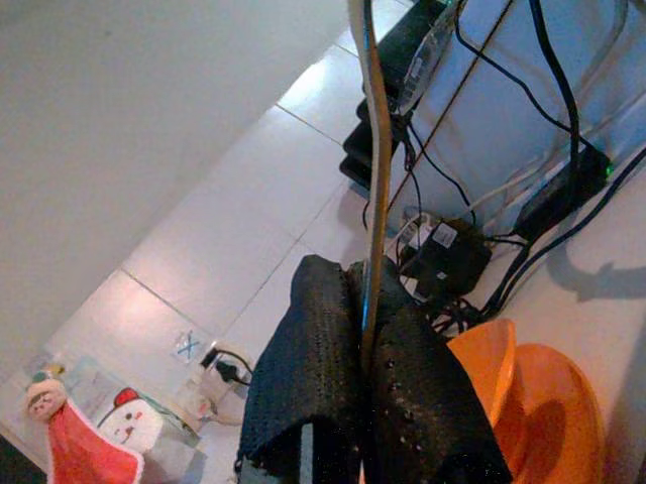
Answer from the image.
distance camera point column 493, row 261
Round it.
Depth: 25 inches.
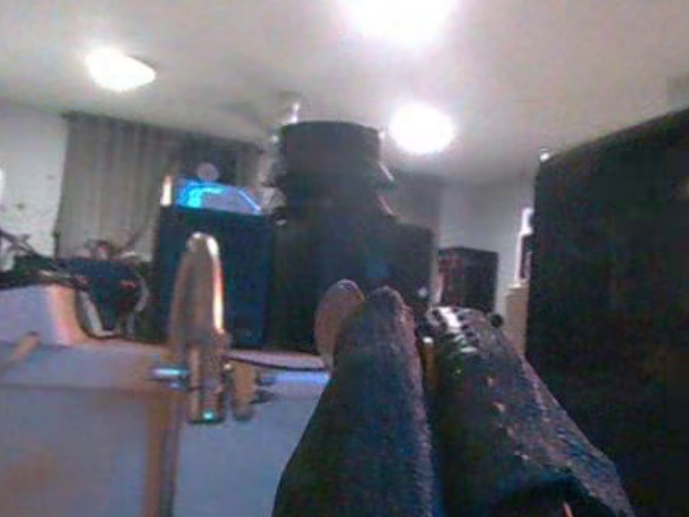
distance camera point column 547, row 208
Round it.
Depth: 22 inches.
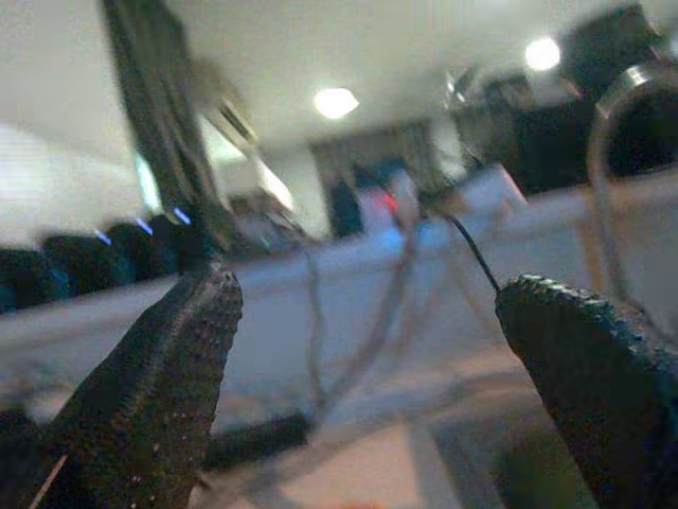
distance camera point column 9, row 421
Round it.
Depth: 19 inches.
